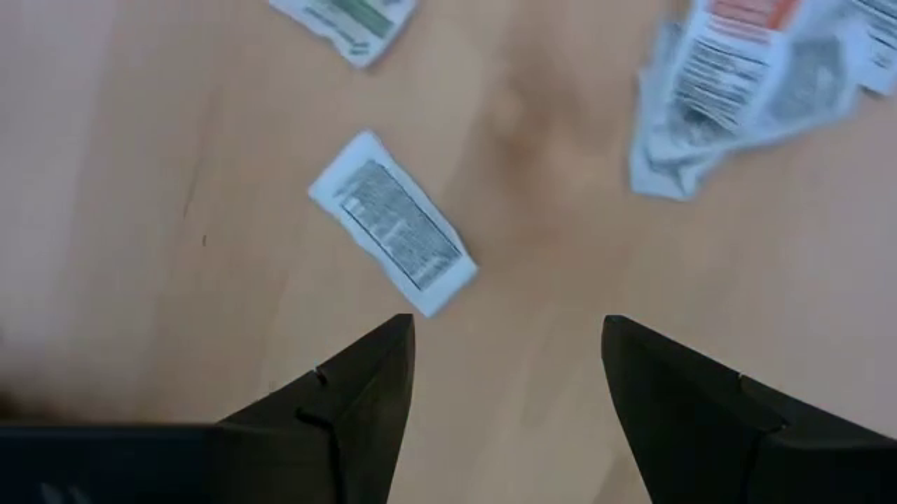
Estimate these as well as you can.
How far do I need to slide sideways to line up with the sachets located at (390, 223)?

left 32 millimeters

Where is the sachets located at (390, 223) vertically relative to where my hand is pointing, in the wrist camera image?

up 12 millimeters

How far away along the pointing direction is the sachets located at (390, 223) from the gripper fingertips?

about 59 millimeters

